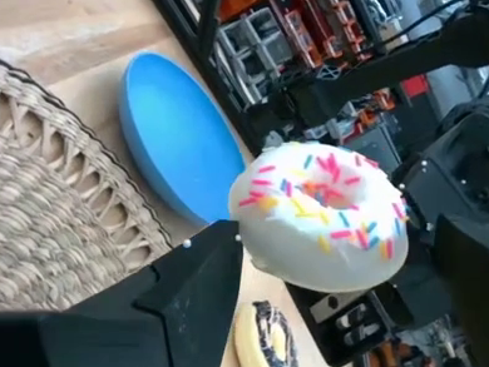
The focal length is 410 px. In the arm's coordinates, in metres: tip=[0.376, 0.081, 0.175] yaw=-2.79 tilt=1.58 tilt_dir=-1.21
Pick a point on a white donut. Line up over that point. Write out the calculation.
White donut: at (322, 231)
Where the gripper would land: (344, 233)
Gap right in the picture ≈ -0.008 m
Gap up in the picture ≈ -0.008 m
Picture right, in the arm's axes = (cos(yaw), sin(yaw)) = (cos(-2.79), sin(-2.79)) = (-0.939, -0.344)
Picture up, in the arm's axes = (-sin(yaw), cos(yaw)) = (0.344, -0.939)
Move = gap right · picture right + gap up · picture up = -0.008 · (-0.939, -0.344) + (-0.008) · (0.344, -0.939) = (0.005, 0.010) m
Target = tip + move = (0.376, 0.081) + (0.005, 0.010) = (0.381, 0.091) m
Distance to move = √(0.005² + 0.010²) = 0.011 m
Lined up before the move (within 0.02 m)? 0.011 < 0.02, so yes
